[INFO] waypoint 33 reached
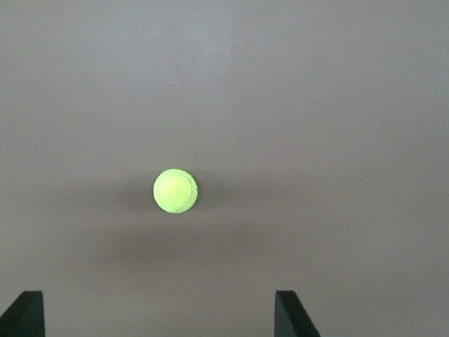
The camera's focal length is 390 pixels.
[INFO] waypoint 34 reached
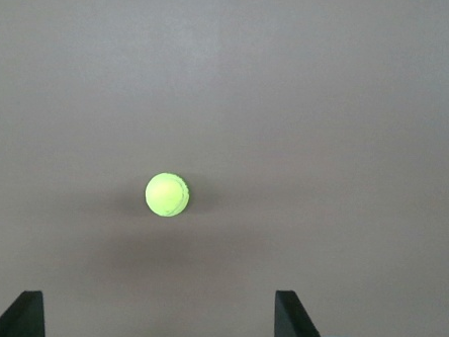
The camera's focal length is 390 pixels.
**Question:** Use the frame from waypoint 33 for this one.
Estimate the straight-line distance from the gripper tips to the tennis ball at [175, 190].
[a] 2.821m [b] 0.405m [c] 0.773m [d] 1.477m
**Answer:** [b] 0.405m

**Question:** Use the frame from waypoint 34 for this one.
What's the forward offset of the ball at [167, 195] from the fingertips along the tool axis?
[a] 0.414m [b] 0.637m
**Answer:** [a] 0.414m

